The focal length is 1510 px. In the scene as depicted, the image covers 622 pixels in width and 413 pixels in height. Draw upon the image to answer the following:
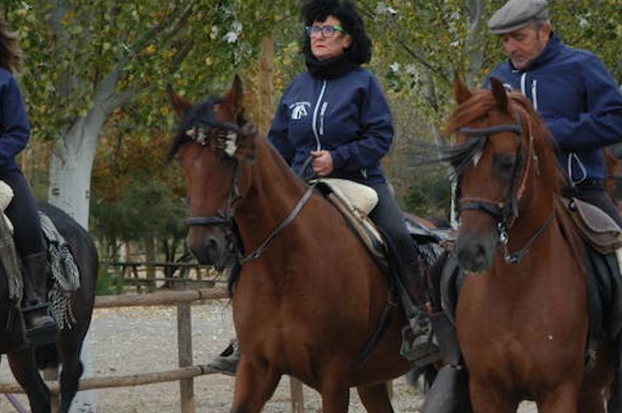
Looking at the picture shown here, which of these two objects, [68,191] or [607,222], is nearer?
[607,222]

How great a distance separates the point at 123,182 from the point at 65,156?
23149 mm

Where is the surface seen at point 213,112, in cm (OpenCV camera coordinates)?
(-47, -46, 733)

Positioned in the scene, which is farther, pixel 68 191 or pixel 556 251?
pixel 68 191

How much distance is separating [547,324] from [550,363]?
0.17 metres

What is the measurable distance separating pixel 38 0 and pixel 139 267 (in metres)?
31.4

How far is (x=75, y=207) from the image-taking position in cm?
1539

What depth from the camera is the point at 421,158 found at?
6.89 m

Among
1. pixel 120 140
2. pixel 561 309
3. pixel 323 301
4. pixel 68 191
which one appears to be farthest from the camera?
pixel 120 140

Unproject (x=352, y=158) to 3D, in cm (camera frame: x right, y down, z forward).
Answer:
(23, -27, 847)

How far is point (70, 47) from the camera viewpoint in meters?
14.3

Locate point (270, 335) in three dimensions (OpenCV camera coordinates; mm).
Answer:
(-206, 659, 7694)

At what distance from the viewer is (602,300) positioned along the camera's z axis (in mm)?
6973

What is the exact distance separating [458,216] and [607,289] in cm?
81

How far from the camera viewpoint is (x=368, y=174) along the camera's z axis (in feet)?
28.7

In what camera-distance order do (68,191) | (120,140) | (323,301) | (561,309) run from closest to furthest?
(561,309) < (323,301) < (68,191) < (120,140)

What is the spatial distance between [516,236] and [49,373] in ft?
18.5

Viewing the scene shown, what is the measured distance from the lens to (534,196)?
659 centimetres

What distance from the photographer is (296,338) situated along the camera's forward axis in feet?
25.3

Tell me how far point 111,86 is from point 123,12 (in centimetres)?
117

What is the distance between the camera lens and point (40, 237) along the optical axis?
9.67m

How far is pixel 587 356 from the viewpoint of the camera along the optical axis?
6.89 metres

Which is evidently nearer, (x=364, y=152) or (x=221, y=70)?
(x=364, y=152)
